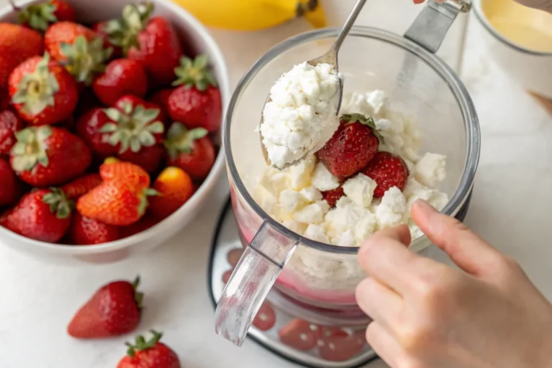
Question: Can the hand, opened 24 millimetres, get around the cottage cheese on spoon? (yes/no)
Answer: No

Question: Figure out the length of the cottage cheese on spoon. (Unit: millimetres)
Answer: Roughly 58 millimetres

